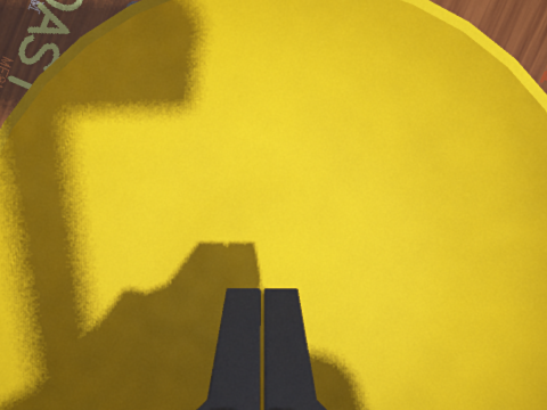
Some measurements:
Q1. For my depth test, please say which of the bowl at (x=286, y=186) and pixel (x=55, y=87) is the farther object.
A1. bowl at (x=286, y=186)

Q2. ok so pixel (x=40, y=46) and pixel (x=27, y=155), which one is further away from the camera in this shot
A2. pixel (x=40, y=46)

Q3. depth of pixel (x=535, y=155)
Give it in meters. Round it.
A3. 0.13

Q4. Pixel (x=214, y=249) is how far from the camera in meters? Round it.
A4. 0.16

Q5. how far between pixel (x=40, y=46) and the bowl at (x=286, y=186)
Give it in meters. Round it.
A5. 0.11

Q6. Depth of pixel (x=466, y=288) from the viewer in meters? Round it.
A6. 0.15

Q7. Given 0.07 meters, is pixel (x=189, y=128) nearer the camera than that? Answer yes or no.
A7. No.

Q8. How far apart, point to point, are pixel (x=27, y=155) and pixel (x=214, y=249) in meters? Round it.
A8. 0.07

